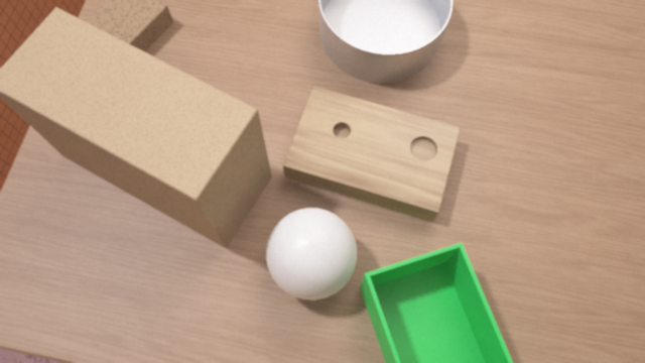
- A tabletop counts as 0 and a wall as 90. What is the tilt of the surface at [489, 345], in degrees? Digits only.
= 90
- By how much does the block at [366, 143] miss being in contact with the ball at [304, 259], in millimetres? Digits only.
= 30
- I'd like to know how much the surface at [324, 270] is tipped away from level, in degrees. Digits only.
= 38
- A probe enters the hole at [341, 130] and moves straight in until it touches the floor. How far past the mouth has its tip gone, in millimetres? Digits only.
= 9
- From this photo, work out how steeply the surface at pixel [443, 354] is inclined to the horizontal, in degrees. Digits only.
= 0
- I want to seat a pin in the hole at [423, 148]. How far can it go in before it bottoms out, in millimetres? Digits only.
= 6
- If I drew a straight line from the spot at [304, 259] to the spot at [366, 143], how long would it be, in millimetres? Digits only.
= 122
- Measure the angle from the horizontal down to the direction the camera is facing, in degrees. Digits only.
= 69
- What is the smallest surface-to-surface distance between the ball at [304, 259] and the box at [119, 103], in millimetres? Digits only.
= 32
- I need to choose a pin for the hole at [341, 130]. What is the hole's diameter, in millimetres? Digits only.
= 15
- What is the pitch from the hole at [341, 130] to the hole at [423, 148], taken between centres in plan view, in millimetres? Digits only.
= 68
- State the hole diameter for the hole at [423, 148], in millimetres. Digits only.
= 22
